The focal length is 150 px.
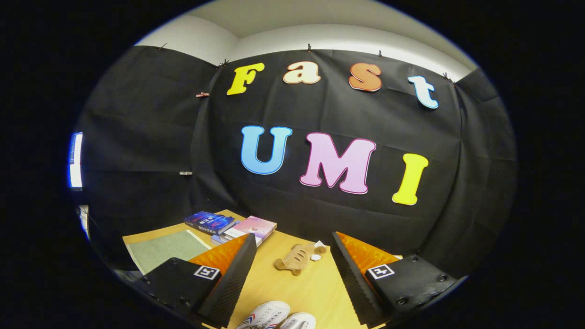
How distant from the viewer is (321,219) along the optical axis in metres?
0.776

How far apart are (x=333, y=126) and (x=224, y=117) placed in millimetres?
769

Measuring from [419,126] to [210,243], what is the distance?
1.249 meters

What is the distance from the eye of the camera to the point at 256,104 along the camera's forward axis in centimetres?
91.5

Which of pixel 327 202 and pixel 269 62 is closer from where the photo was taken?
pixel 327 202

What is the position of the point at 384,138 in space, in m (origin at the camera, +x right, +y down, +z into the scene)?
(0.463, -0.156, 0.679)

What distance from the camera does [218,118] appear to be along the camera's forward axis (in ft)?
3.371

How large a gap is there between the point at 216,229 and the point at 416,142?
3.669ft

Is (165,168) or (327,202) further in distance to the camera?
(165,168)

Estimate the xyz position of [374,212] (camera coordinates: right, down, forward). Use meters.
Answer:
(0.425, 0.279, 0.682)

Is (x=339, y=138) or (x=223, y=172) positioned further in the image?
(x=223, y=172)

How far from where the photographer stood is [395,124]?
2.155 feet

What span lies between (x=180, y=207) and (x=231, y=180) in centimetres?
54.1

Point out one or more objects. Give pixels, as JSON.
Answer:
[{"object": "wooden table", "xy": [316, 289]}]

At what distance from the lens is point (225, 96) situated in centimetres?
101.6

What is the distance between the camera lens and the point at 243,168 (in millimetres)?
945

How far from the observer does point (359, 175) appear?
0.717 m

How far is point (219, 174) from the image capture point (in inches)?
40.96
